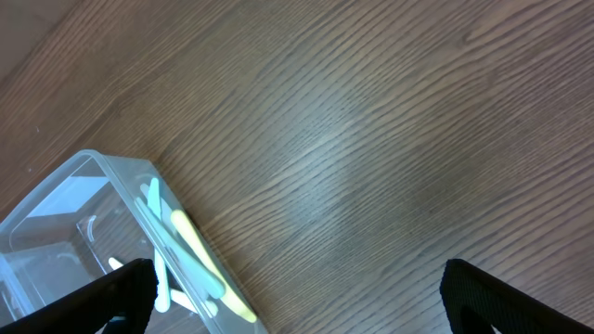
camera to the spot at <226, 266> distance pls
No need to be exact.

15 inches.

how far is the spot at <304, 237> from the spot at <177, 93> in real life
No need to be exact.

10 inches.

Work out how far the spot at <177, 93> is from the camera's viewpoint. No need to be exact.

16 inches.

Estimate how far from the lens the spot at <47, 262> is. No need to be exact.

16 inches.

